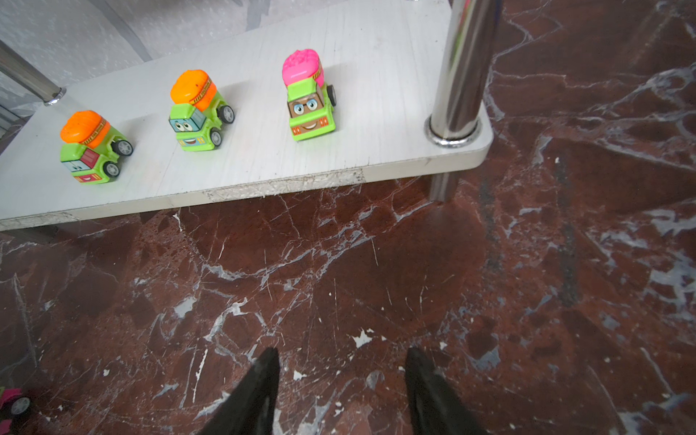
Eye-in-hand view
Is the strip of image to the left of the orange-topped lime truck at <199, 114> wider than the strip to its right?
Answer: no
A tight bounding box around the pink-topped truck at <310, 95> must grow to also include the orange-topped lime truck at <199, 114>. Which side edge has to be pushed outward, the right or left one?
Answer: left
